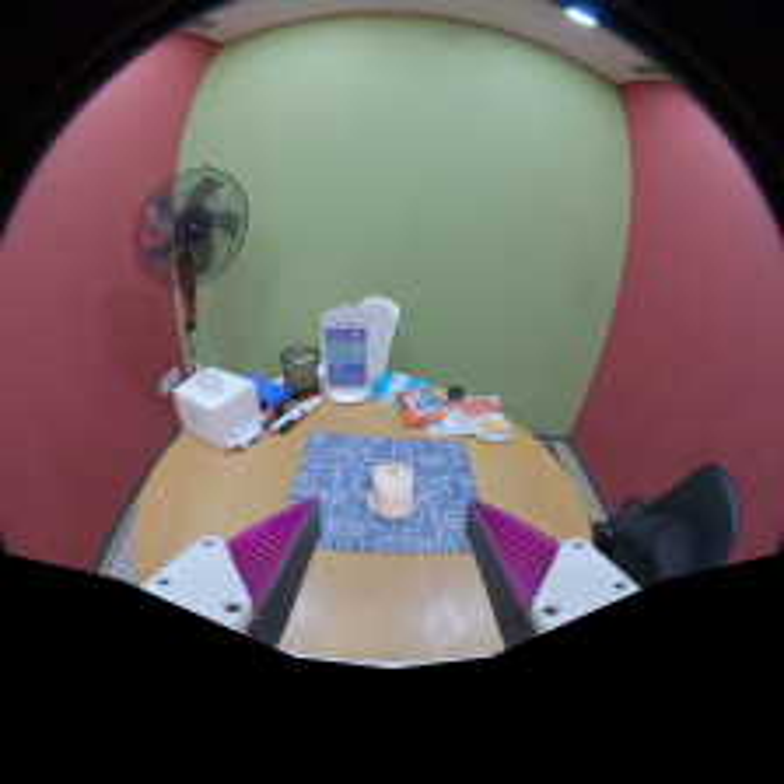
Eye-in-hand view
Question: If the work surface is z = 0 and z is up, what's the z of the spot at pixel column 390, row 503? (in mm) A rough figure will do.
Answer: 28mm

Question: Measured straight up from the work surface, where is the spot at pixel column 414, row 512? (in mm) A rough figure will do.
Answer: 0mm

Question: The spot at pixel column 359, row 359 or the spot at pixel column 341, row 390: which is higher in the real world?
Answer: the spot at pixel column 359, row 359

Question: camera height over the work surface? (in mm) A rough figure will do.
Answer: 378mm

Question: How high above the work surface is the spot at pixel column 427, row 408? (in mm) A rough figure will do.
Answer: 28mm

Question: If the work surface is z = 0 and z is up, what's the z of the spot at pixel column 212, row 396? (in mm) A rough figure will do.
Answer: 95mm

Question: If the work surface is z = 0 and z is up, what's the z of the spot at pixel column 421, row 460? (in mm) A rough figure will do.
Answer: 0mm

